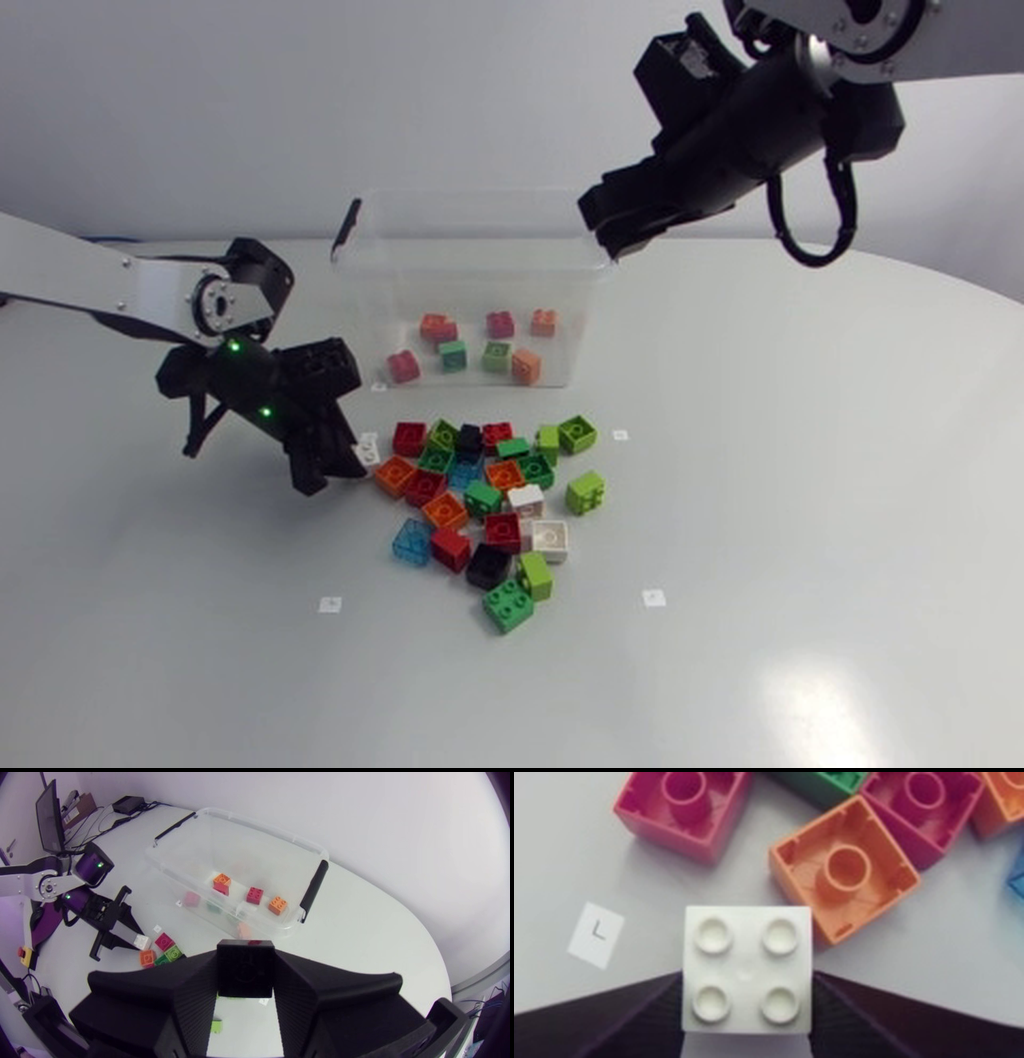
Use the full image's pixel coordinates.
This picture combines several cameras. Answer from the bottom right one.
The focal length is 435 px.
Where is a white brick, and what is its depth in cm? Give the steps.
Location: (748, 968)
Opposite edges: (683, 970), (812, 970)
Apparent size = 812 - 683 = 129 px
Real size ≈ 3.1 cm
Distance from the camera = focal length × real size / apparent size = 435 × 3.1 / 129 = 10.5 cm
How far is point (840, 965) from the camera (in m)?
0.129
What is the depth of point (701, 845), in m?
0.118
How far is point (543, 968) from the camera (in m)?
0.131
